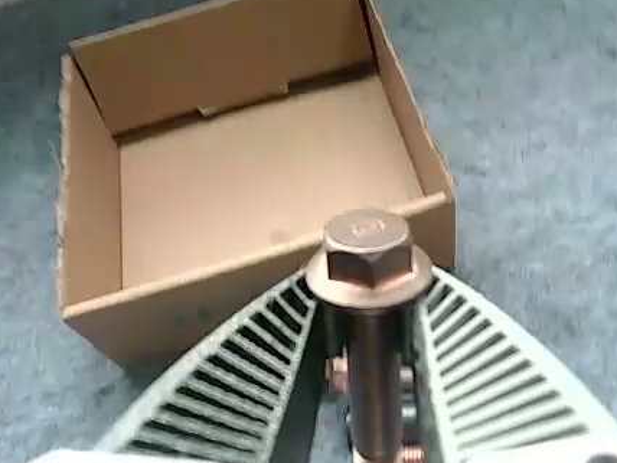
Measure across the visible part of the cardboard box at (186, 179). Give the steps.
Actual size ≈ 15.6 cm
Edges: (58, 218), (418, 110)
Apparent size = √((418 − 58)² + (218 − 110)²) = 376 px
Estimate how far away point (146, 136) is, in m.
0.351
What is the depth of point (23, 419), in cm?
27.0
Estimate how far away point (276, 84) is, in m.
0.351
